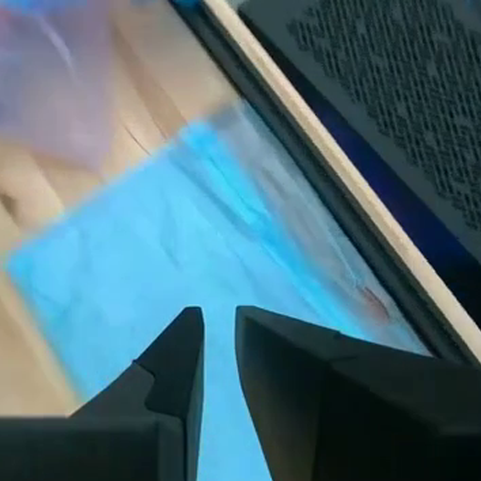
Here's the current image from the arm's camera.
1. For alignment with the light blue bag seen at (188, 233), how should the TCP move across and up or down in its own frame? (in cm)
0.1cm to the left and 6.4cm down
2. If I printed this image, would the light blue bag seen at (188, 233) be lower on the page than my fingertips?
no
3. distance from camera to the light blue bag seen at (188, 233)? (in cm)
37.4cm
